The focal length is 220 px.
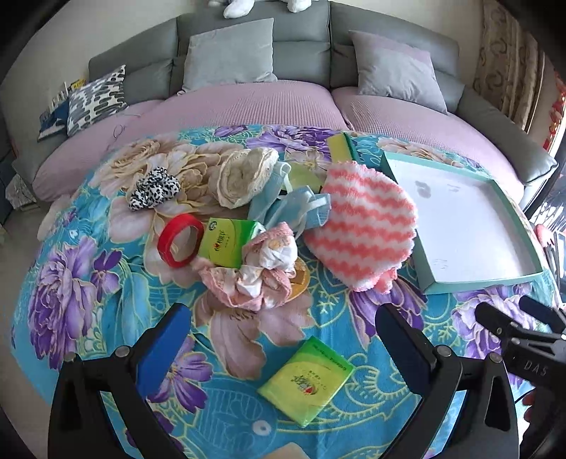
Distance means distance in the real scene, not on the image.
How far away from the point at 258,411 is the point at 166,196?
0.277 metres

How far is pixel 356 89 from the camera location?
694 millimetres

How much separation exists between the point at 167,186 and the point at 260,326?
0.214 m

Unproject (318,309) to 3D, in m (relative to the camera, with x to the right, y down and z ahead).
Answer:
(0.033, 0.061, 0.190)

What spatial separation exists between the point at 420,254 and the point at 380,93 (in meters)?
0.723

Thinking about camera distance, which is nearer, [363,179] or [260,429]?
[260,429]

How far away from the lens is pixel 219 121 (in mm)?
440

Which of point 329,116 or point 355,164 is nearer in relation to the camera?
point 355,164

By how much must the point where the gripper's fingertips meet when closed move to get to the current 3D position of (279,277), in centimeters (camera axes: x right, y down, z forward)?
(-0.1, -0.9, 3.3)

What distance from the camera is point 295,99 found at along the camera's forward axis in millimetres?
522

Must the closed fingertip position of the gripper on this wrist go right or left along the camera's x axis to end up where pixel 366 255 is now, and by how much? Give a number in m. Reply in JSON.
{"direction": "right", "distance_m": 0.068}

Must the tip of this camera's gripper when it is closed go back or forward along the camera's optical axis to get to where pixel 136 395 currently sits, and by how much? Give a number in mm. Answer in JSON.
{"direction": "back", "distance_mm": 89}

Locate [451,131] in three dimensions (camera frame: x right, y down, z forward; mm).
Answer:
(549, -360, 471)

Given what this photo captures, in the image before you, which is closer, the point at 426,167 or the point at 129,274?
the point at 129,274

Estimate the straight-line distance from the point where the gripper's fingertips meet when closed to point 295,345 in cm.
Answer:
6.7

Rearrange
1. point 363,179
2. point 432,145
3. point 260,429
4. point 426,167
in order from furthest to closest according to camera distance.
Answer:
1. point 432,145
2. point 426,167
3. point 363,179
4. point 260,429

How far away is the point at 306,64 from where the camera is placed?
2.298 ft

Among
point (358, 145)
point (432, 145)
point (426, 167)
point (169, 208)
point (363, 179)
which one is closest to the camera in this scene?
point (363, 179)

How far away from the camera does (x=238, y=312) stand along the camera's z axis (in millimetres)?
189

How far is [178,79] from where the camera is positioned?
2.467 feet

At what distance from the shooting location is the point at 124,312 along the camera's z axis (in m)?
0.178

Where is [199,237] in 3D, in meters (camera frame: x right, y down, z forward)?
(-0.088, -0.006, 0.222)

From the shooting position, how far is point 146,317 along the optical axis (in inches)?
6.99

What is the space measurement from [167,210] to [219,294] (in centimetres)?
17.1

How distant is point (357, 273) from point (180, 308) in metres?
0.133

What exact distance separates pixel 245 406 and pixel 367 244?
166 millimetres

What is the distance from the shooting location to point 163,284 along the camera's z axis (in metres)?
0.204
